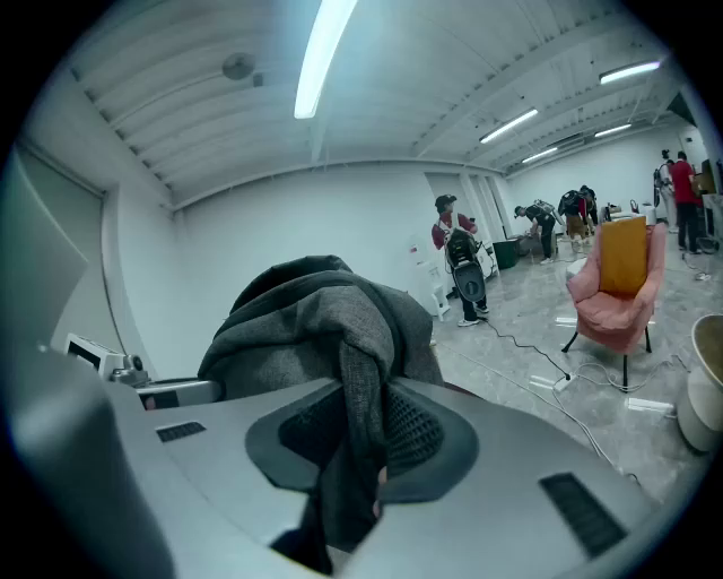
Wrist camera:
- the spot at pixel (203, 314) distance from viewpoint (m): 1.7
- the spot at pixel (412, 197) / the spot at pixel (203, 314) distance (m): 3.9
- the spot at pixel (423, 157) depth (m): 3.1
